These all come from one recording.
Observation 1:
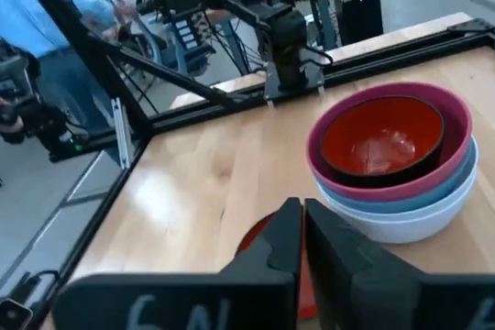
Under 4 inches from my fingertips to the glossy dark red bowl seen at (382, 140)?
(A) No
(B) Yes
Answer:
A
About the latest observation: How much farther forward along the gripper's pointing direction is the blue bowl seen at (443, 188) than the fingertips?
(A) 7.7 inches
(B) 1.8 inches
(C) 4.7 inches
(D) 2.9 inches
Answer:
C
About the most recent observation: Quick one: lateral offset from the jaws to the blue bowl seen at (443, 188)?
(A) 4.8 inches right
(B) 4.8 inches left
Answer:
A
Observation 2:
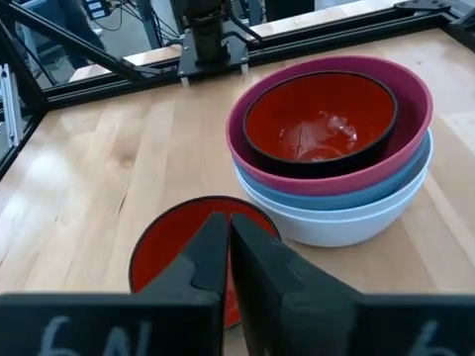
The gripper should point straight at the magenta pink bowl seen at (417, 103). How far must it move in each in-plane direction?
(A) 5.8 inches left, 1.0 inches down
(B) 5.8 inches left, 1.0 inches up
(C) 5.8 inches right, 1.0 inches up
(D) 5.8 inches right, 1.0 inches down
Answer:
C
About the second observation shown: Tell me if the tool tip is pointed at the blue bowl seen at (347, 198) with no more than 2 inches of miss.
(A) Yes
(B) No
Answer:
B
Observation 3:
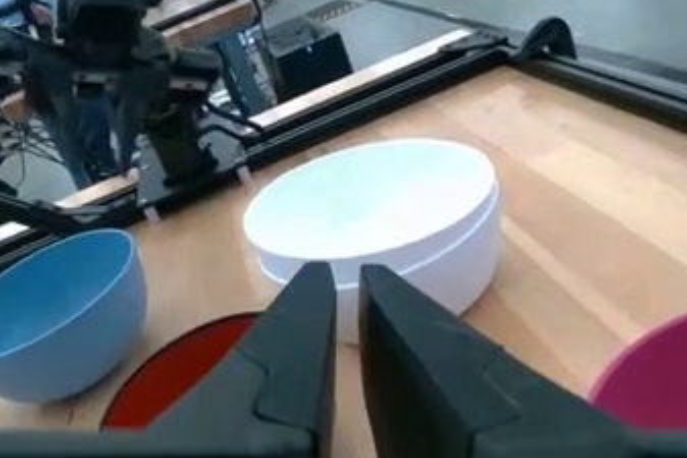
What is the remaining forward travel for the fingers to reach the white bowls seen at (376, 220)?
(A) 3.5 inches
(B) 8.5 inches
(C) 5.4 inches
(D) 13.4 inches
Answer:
D
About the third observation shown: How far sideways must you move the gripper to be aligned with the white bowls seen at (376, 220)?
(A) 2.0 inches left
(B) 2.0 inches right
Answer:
B
